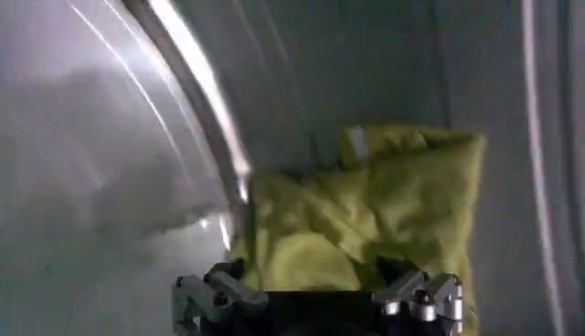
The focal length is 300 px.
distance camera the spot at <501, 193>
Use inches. Roughly 10.1 in
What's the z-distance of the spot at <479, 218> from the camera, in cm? Roughly 26.5 cm
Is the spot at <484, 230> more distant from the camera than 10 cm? Yes
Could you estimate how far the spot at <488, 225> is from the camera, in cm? Roughly 26.3 cm
